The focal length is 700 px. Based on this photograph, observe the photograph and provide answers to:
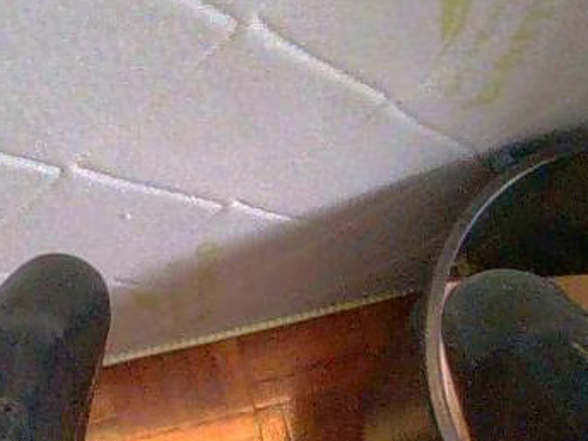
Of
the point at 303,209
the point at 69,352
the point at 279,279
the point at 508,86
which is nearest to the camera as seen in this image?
the point at 69,352

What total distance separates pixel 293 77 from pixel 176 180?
0.08 m

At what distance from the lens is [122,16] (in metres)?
0.22

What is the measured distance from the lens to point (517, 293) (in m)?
0.09

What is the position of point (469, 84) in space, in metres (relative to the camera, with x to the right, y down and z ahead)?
(0.081, -0.063, 0.338)

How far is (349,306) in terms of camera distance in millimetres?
659

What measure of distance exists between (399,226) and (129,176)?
0.729ft

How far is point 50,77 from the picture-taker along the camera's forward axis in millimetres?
234

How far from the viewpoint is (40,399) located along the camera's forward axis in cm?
6.7

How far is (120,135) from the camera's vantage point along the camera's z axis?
0.919 ft

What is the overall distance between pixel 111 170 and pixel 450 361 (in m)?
0.23

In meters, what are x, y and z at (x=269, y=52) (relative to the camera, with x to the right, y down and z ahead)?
(-0.010, -0.063, 0.263)

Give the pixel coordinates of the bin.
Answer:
(532,212)

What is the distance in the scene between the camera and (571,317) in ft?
0.28

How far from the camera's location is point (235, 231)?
40.9 cm

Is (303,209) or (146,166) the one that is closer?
(146,166)

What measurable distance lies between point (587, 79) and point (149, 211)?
0.23 metres

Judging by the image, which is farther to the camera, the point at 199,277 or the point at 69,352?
the point at 199,277
